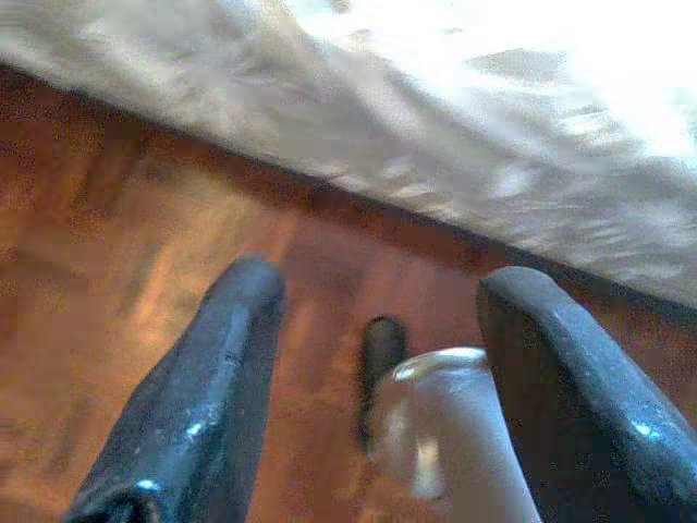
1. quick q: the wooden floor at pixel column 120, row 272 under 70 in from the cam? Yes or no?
yes
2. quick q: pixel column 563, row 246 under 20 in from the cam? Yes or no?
yes
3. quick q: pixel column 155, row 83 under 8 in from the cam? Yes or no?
no
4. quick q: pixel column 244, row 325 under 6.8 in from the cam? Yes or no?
yes
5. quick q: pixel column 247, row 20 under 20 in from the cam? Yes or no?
yes
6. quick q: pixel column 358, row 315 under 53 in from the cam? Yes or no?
yes
